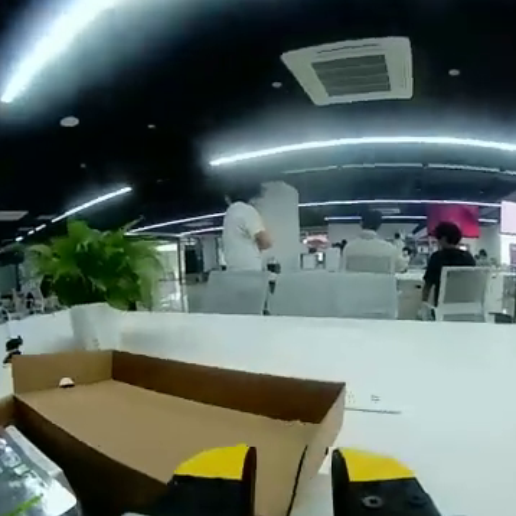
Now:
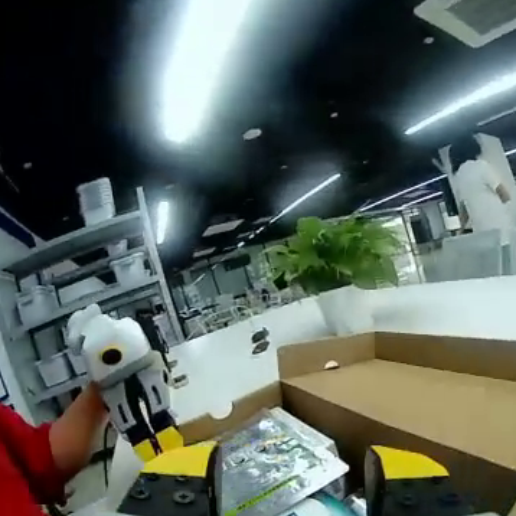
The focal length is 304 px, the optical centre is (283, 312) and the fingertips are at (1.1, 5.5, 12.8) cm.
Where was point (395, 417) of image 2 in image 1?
[117, 446]
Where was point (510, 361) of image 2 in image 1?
[256, 393]
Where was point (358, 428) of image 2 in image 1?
[81, 456]
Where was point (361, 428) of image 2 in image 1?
[83, 456]
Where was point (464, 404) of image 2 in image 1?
[200, 437]
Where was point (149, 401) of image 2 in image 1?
out of view
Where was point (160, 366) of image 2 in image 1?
out of view
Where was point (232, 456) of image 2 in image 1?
out of view
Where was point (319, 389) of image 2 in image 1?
[46, 409]
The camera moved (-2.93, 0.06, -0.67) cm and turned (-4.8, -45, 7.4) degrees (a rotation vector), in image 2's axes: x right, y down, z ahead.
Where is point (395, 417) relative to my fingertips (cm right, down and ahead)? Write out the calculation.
In image 1: (117, 446)
Lens distortion: too large to triangulate
Depth ≈ 19.6 cm
Right of the camera ≈ 8.0 cm
Down from the camera ≈ 7.4 cm
Offset = (right, down, depth) − fingertips = (8.0, 7.4, 19.6) − (1.1, 5.5, 12.8) = (6.9, 1.9, 6.8) cm
Would the fingertips close on that exact spot? no
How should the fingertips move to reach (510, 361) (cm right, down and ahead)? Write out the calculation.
In image 1: (256, 393)
Lens distortion: too large to triangulate
Depth ≈ 22.7 cm
Right of the camera ≈ 21.7 cm
Down from the camera ≈ 4.6 cm
Offset = (right, down, depth) − fingertips = (21.7, 4.6, 22.7) − (1.1, 5.5, 12.8) = (20.6, -0.9, 9.9) cm
Would the fingertips close on that exact spot? no
